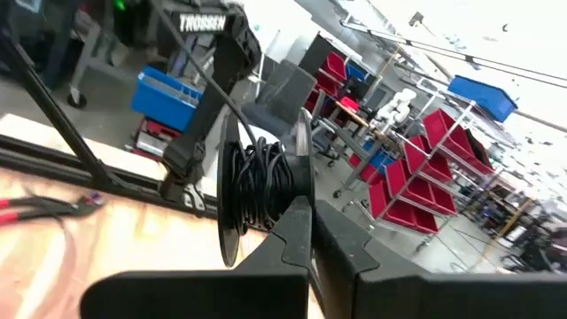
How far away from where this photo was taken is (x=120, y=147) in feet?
6.689

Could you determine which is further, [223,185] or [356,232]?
[223,185]

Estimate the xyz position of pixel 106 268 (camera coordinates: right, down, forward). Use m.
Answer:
(-0.289, 0.175, 0.461)

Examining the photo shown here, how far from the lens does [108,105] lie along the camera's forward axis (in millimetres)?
2399

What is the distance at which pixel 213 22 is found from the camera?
0.424m

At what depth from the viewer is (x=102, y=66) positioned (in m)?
2.124

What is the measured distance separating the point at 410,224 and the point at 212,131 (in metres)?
3.253

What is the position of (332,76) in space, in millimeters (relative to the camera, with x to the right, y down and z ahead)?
(768, -1356, 4591)

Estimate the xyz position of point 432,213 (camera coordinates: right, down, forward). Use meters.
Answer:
(1.794, 0.629, 3.457)

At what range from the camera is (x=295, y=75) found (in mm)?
3064

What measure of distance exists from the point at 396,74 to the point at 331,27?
1501 millimetres

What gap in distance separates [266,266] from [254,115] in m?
2.787

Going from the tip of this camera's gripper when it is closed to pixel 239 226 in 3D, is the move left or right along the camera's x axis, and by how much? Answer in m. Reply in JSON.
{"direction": "left", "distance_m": 0.030}

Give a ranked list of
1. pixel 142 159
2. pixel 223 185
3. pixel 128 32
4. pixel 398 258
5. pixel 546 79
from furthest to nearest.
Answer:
pixel 546 79 → pixel 142 159 → pixel 128 32 → pixel 223 185 → pixel 398 258

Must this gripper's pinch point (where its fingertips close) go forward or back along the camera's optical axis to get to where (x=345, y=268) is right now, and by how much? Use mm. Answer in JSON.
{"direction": "back", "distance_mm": 44}

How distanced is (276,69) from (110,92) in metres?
1.657

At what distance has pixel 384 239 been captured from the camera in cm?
334.5

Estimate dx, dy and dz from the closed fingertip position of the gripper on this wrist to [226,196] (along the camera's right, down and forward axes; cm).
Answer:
(-3.4, -0.4, 0.8)

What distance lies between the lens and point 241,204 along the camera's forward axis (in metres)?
0.121

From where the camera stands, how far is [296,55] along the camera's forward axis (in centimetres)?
489.8

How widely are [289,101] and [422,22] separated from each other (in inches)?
128.30

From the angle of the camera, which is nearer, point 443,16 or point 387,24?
point 443,16

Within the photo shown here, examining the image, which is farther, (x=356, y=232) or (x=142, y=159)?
(x=142, y=159)

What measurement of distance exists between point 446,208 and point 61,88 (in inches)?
158.39

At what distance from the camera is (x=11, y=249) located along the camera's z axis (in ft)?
1.340

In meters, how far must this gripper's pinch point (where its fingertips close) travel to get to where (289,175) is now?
0.019

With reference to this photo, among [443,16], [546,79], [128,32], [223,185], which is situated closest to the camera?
[223,185]
